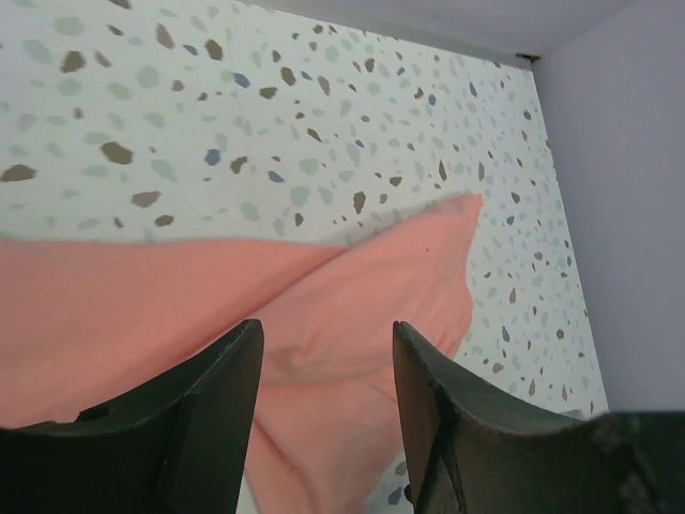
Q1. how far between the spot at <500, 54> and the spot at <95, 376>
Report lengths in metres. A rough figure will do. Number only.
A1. 0.66

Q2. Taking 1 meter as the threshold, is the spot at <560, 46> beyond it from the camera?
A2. no

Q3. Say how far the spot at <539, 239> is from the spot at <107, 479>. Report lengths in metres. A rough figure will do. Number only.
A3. 0.62

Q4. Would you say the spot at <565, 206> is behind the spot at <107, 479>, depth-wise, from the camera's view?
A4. yes

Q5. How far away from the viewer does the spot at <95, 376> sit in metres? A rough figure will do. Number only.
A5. 0.28

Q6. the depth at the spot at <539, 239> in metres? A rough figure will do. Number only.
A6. 0.59

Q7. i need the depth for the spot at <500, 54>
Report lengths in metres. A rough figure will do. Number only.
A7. 0.62

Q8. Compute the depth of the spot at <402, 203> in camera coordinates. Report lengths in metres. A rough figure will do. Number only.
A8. 0.46

